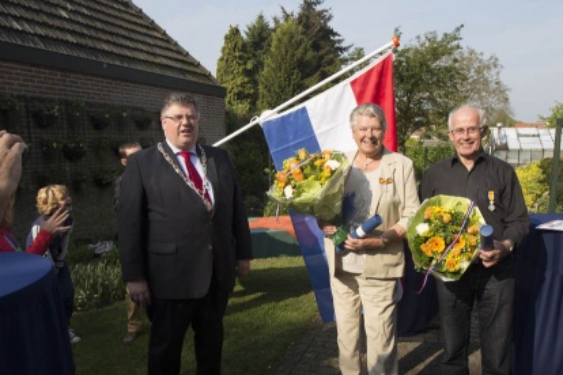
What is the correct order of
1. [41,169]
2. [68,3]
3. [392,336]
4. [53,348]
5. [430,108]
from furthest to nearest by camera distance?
[430,108] → [68,3] → [41,169] → [392,336] → [53,348]

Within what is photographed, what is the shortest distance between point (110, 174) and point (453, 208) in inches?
302

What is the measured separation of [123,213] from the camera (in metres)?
3.59

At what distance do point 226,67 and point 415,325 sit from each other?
29617mm

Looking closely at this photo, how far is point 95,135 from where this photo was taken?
938 centimetres

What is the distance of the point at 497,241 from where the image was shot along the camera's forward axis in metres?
3.32

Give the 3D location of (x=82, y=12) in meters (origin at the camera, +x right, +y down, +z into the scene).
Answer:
(-3.91, -3.41, 10.74)

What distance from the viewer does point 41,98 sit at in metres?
8.39

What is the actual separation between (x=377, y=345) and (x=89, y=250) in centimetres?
545

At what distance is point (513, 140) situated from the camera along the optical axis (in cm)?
2539

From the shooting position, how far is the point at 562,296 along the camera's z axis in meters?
3.67

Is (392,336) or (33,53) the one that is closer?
(392,336)

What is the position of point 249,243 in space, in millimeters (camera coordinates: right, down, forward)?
(-251, 462, 4188)

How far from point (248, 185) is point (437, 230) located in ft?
48.5

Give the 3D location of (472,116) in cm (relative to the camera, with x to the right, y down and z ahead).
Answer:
(127, -46, 345)

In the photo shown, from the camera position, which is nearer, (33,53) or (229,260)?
(229,260)

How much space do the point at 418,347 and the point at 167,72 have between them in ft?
28.4

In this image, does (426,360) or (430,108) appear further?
(430,108)

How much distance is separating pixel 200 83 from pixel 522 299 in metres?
10.1

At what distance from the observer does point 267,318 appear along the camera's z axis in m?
6.04

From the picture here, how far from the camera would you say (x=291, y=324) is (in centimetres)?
583

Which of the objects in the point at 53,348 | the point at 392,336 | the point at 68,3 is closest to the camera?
the point at 53,348

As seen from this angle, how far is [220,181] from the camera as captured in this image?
3.88 meters
